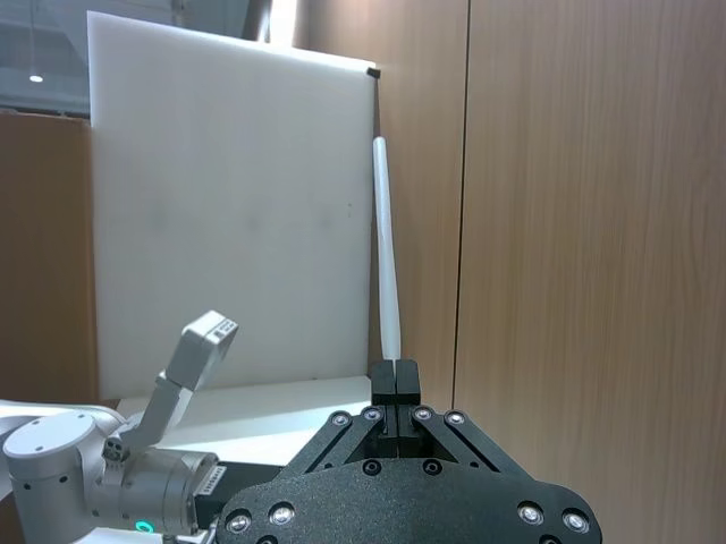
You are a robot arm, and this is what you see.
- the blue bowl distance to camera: not in this picture
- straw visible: yes
